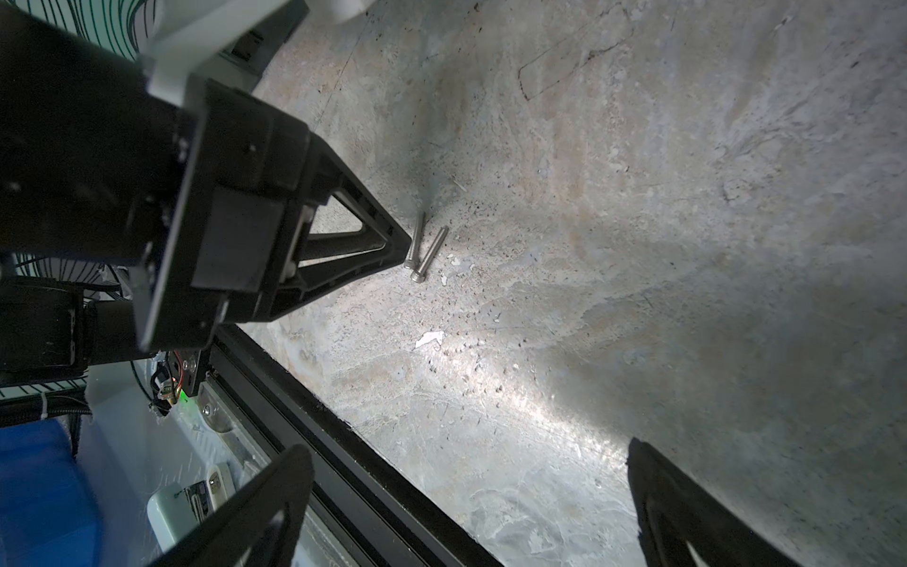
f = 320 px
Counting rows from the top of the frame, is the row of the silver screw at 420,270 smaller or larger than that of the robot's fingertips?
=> Smaller.
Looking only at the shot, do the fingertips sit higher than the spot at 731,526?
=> Yes.
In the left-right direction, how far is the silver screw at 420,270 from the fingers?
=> Left: 0.026 meters.
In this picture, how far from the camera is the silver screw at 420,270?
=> Approximately 0.199 meters.
